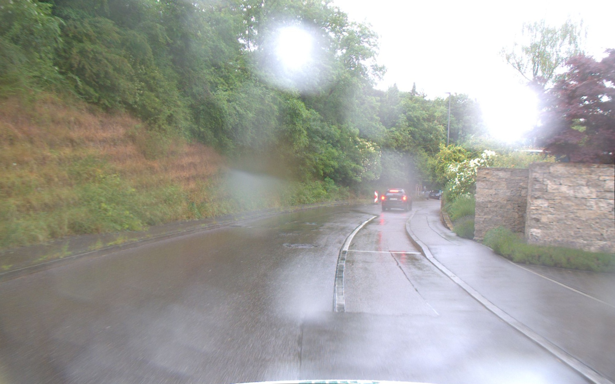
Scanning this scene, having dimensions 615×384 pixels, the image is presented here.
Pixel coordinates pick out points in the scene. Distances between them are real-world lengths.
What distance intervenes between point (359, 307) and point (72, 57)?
13386 millimetres

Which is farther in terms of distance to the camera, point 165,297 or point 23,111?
point 23,111

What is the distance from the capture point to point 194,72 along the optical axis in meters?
25.5

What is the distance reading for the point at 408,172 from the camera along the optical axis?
230 ft

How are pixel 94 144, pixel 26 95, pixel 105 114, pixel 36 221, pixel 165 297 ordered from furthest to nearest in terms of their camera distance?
pixel 105 114 > pixel 94 144 > pixel 26 95 > pixel 36 221 > pixel 165 297

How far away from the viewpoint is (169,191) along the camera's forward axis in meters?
19.1

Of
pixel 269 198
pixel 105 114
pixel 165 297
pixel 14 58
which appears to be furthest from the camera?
pixel 269 198

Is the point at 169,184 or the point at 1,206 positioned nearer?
the point at 1,206

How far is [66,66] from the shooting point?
16.7 m

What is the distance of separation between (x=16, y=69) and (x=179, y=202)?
785 centimetres

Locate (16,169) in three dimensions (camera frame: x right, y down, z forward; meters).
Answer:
(-6.72, -0.42, 11.75)

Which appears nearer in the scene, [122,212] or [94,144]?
[122,212]

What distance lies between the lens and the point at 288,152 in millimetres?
35372

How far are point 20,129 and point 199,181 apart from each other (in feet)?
35.6

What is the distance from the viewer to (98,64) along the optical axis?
16937 mm

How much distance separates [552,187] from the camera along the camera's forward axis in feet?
35.9

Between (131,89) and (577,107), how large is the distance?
46.6 ft

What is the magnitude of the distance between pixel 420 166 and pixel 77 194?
56911 mm

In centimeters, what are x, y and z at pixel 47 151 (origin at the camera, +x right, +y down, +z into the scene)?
(-687, -93, 1338)

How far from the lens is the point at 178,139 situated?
21.1 m

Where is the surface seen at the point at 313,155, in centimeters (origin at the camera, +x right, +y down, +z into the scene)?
(5, -286, 4649)

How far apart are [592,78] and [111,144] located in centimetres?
1422

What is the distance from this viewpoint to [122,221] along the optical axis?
577 inches
